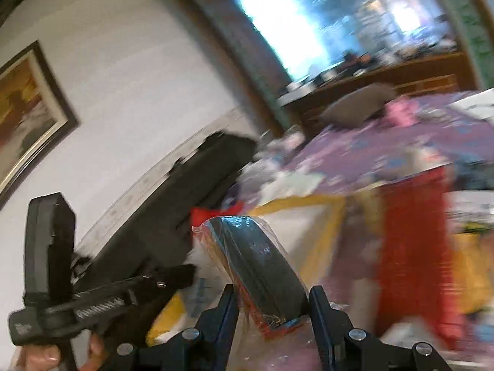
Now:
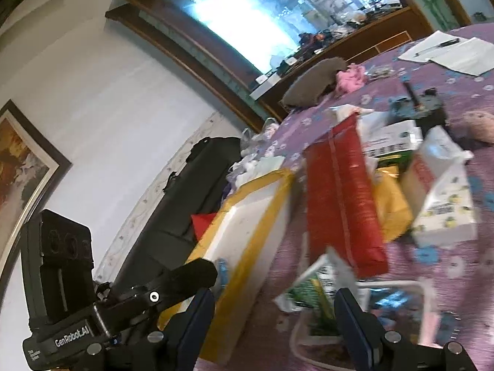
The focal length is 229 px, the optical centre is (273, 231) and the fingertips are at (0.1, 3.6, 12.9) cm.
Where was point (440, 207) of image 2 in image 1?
out of view
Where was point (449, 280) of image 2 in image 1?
out of view
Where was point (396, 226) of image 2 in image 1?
[471, 303]
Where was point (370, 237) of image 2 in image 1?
[452, 312]
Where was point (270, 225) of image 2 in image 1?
[313, 256]
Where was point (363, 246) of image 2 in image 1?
[441, 320]
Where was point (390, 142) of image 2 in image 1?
[469, 210]
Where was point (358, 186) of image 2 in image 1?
[445, 254]
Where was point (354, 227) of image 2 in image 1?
[435, 296]
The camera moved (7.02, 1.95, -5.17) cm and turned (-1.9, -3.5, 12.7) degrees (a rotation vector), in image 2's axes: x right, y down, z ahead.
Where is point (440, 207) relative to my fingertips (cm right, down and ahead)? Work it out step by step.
Match in image 1: out of view, so can't triangulate
Depth by eye ≈ 13.8 cm
Right of the camera ≈ 12.5 cm
Down from the camera ≈ -1.8 cm
From the fingertips = (right, down, depth) - fingertips = (12.5, -1.8, 13.8) - (0.1, 3.6, 12.9) = (12.4, -5.4, 0.9) cm
Would closing now pinch that exact spot? no
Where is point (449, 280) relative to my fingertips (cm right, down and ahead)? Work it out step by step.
Match in image 1: out of view, so can't triangulate
Depth by eye ≈ 12.3 cm
Right of the camera ≈ 12.3 cm
Down from the camera ≈ 3.4 cm
From the fingertips = (right, down, depth) - fingertips = (12.3, 3.4, 12.3) - (0.1, 3.6, 12.9) = (12.2, -0.2, -0.6) cm
Would closing now pinch that exact spot? no
